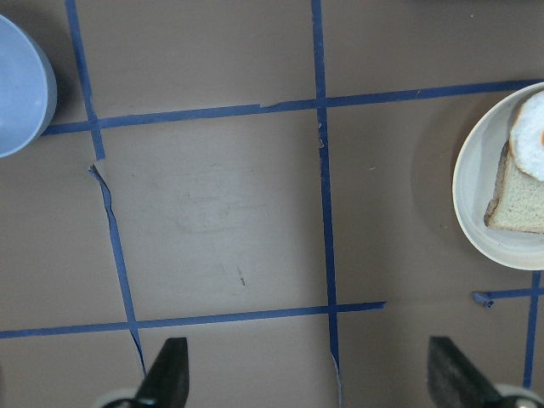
**What lateral offset do the fingertips have to make up to be aligned with the plate at pixel (516, 250) in m? Digits only. Count right as positive.**
0.256

**How far back from the lens is the plate at pixel (516, 250) in m? Digits only.**
0.441

